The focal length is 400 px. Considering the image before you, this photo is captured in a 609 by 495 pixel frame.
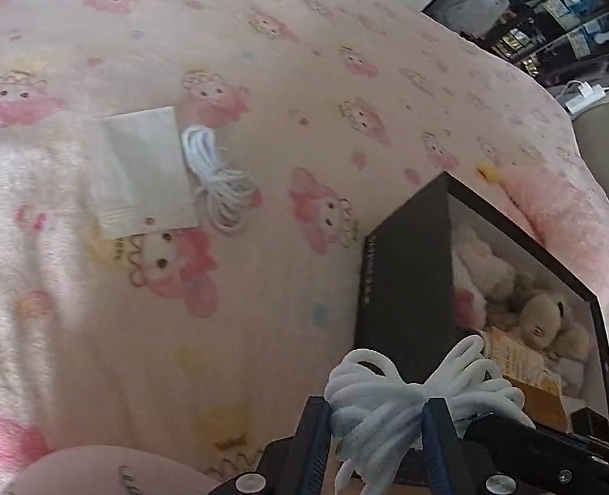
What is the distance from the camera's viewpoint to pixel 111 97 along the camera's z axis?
309mm

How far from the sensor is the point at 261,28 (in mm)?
502

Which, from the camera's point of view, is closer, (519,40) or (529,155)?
(529,155)

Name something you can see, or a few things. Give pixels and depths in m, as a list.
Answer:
- wide bed (248, 50): 0.457 m

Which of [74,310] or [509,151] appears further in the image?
[509,151]

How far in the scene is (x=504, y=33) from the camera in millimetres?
1686

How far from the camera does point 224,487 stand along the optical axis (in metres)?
0.073

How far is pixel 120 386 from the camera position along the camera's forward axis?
207 millimetres

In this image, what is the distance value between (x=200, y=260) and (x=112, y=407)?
12.0 centimetres

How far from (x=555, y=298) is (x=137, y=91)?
47.5 cm

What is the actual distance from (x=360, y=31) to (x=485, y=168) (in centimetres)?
36.5

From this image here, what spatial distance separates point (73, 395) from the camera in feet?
0.619

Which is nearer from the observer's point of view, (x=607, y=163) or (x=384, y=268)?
(x=384, y=268)

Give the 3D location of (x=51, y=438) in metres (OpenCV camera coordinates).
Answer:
(-0.147, 0.096, 0.169)

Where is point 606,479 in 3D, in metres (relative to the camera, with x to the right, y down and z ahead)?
(0.087, 0.066, 0.076)

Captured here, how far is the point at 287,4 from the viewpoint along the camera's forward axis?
0.594m

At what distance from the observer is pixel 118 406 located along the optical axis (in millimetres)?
200

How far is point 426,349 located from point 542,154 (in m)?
0.840
